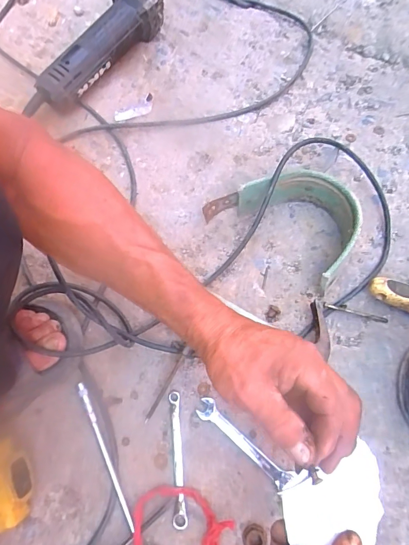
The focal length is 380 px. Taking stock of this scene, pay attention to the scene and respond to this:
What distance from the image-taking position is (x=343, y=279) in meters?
0.504

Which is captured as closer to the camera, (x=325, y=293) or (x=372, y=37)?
(x=325, y=293)

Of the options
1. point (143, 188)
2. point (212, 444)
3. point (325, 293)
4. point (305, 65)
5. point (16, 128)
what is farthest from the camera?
point (305, 65)

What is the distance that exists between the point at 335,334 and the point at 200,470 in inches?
8.97

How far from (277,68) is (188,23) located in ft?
0.600

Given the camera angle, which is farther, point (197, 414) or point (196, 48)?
point (196, 48)

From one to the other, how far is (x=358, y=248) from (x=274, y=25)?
420 mm

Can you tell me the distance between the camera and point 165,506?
1.342 ft

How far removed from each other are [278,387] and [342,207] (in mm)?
299

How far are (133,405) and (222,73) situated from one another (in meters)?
0.517

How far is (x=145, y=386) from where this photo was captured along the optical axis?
46.6 cm

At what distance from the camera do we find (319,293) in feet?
1.621

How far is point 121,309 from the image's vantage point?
49.3 cm

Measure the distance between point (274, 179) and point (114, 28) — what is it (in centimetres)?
35.4

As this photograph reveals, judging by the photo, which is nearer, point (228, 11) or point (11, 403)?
point (11, 403)

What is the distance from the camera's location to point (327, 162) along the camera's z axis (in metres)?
0.530

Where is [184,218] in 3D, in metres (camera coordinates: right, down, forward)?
(-0.028, -0.075, 0.537)

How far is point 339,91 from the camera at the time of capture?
60.3 centimetres

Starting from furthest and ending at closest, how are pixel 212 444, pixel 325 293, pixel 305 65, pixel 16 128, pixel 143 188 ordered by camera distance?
pixel 305 65 → pixel 143 188 → pixel 325 293 → pixel 212 444 → pixel 16 128

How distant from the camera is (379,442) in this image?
441 mm

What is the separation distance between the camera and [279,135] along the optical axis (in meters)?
0.581

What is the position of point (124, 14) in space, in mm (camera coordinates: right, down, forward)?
(-123, -398, 591)

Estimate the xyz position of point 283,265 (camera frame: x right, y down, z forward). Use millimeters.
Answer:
(105, -10, 511)
